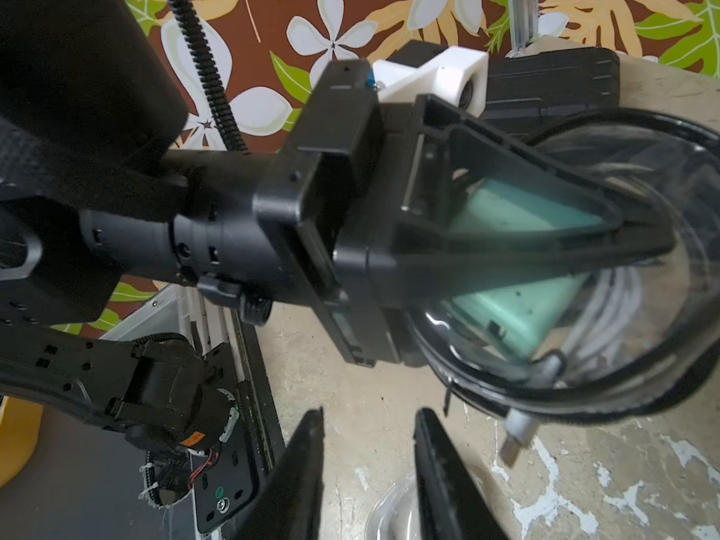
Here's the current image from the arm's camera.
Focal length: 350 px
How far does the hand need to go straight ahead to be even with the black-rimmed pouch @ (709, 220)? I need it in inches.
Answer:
About 1.0 inches
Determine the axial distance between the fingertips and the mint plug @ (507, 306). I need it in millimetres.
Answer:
About 16 millimetres
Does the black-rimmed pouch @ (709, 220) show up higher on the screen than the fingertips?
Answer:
Yes
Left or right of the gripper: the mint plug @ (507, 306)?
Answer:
Right
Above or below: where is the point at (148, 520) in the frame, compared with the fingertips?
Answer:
Below
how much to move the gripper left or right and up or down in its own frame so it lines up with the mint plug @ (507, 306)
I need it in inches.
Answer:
Right by 1.5 inches / up by 1.0 inches
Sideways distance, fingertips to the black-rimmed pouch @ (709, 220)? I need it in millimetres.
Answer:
Right by 94 millimetres
